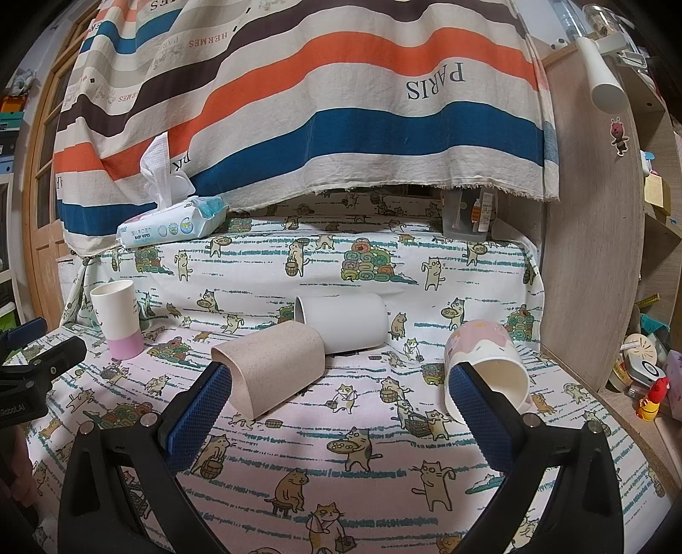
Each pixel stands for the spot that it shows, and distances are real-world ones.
> how far the spot at pixel <205, 330> from the spot at pixel <291, 168>
Round it.
30 centimetres
> nearer the camera? the spot at pixel <506, 320> or the spot at pixel <436, 98>
the spot at pixel <436, 98>
> What distance separates the spot at pixel <428, 254> from the camera? Round it.
36 centimetres
> Estimate the real-world distance between the spot at pixel <394, 355> and the spot at pixel <428, 254>. Round it.
15 centimetres
